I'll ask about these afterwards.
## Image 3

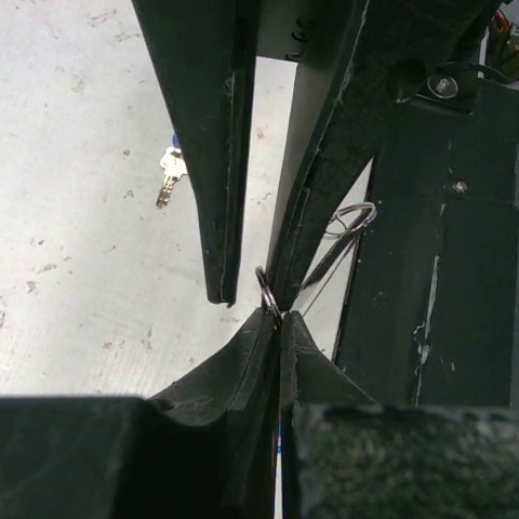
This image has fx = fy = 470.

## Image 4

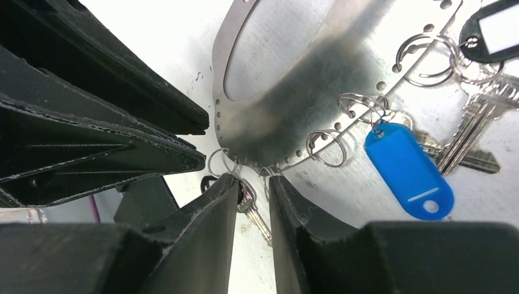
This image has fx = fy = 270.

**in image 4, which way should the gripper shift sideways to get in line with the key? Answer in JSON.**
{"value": "right"}

